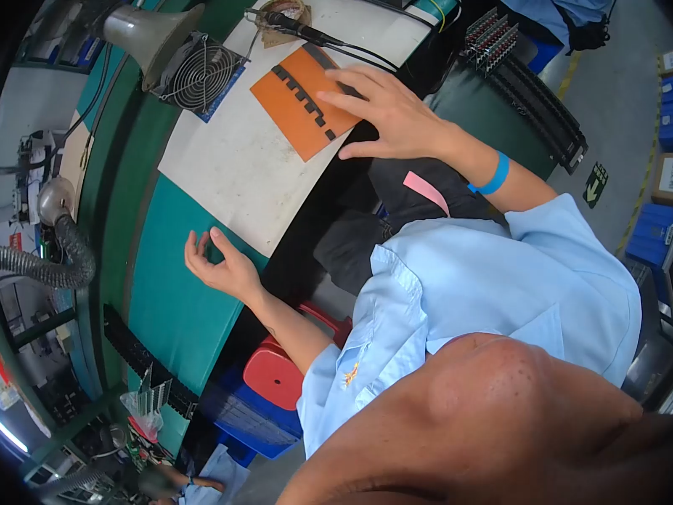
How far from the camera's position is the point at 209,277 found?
0.36 metres

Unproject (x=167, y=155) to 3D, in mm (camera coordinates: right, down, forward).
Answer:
(-335, -188, 405)

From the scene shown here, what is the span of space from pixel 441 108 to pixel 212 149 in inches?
20.86

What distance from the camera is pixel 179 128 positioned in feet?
1.28

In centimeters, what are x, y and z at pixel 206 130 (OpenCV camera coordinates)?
(-23.3, -21.5, 38.1)

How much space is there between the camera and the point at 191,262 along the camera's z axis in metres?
0.36

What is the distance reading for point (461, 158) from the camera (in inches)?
11.16

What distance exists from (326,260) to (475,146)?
0.44m

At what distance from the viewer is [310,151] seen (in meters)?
0.36

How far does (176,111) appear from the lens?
0.38m

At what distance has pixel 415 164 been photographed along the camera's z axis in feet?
1.64

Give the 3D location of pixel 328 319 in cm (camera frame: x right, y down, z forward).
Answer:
(-3.5, 29.9, 112.7)

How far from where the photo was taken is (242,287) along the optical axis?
0.38 metres

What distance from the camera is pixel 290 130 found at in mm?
355
